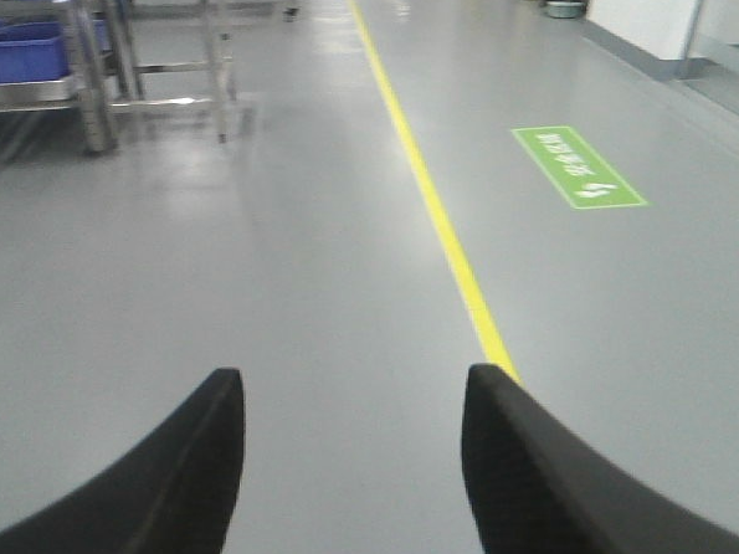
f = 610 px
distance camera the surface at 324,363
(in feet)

4.8

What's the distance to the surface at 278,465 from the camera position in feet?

4.0

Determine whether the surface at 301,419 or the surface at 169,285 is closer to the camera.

surface at 301,419

